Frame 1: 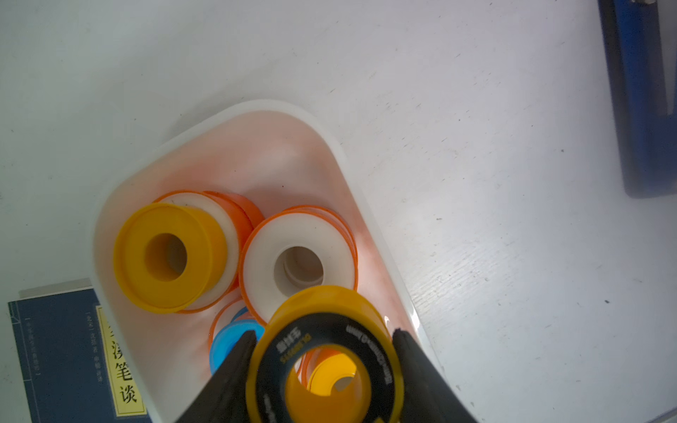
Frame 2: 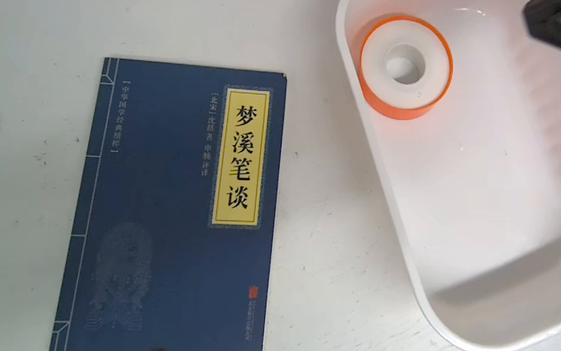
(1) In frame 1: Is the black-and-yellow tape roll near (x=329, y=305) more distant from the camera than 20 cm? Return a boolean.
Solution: false
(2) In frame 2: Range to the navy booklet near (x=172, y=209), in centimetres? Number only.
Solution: 30.1
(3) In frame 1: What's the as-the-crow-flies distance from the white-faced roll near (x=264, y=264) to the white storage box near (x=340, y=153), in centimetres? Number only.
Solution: 7.6
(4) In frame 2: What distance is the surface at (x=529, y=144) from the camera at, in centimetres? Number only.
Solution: 28.3
